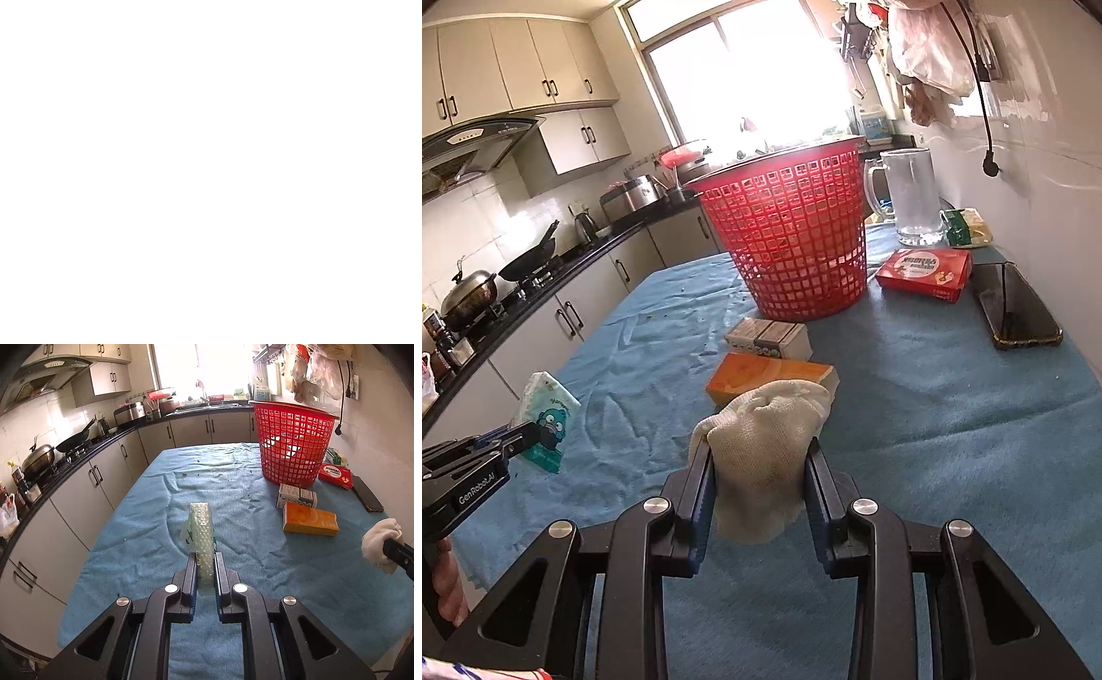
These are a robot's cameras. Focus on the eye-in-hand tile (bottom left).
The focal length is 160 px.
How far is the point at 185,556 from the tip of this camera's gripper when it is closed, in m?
0.102

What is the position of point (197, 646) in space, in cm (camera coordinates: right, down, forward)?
(-1.0, 14.0, 13.0)

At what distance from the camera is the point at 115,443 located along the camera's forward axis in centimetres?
102.3

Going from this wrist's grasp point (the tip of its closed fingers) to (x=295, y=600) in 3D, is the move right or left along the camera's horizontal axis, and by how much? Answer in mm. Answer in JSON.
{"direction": "right", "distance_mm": 45}

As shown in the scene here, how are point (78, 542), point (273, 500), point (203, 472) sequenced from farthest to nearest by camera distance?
point (78, 542)
point (203, 472)
point (273, 500)

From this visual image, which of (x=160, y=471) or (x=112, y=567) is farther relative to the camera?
(x=160, y=471)

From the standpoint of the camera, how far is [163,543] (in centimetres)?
24.7

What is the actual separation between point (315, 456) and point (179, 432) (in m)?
1.365

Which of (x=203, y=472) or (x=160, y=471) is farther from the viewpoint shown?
(x=160, y=471)

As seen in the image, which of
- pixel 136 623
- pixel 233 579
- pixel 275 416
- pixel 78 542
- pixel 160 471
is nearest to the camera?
pixel 136 623

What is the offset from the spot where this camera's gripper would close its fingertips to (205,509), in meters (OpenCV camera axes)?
(0.000, -0.041, 0.004)

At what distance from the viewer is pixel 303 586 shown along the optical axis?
16.4cm

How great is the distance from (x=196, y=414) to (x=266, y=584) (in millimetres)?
1443

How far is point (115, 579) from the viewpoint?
20.0 centimetres

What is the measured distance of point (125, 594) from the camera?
0.597 ft

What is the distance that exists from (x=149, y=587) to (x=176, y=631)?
72mm

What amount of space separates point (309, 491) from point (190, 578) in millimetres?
274

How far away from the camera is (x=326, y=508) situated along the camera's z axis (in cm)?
25.9

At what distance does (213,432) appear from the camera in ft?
4.324

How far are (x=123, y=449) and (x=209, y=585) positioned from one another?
1394mm

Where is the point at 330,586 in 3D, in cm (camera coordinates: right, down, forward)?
(16.9, 9.5, 15.3)

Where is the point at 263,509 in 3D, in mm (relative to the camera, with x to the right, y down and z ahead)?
(105, -13, 281)

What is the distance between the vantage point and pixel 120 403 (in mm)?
1488

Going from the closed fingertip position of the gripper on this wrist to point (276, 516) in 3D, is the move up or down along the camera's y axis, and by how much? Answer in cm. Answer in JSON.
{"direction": "up", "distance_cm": 3.5}

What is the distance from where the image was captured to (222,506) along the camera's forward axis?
0.298 metres

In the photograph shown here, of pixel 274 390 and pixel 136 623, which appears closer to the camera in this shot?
pixel 136 623

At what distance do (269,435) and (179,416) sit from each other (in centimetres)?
127.6
